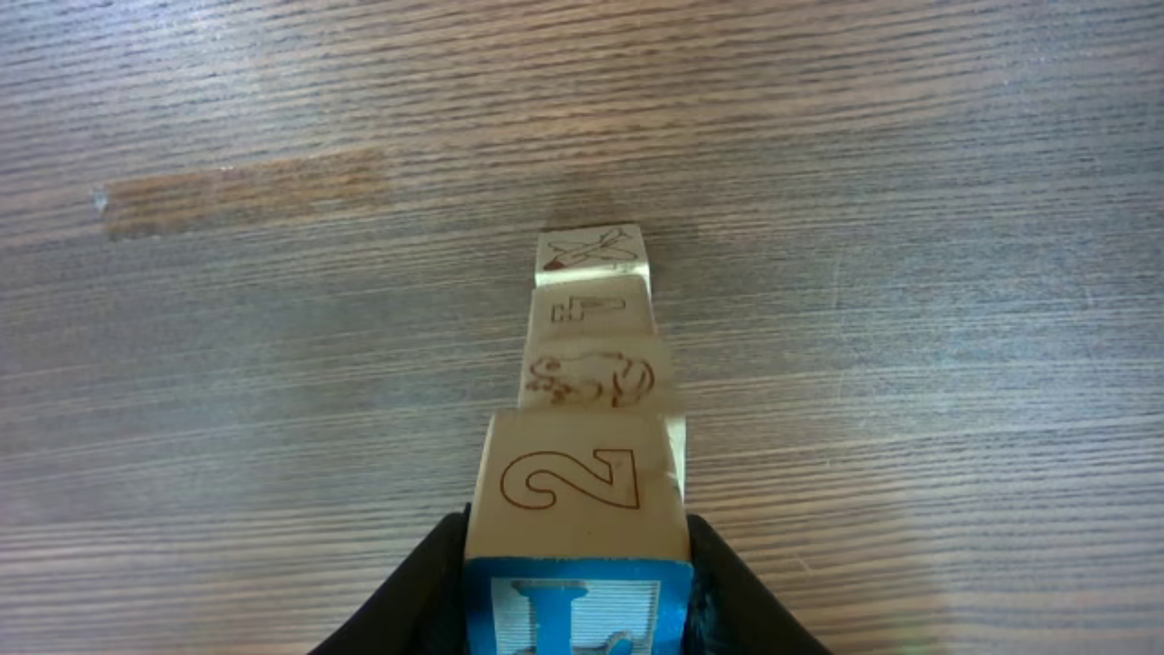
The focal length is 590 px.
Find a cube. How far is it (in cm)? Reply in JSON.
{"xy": [575, 543], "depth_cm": 7.6}
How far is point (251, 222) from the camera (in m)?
0.179
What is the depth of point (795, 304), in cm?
19.5
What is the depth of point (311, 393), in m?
0.213
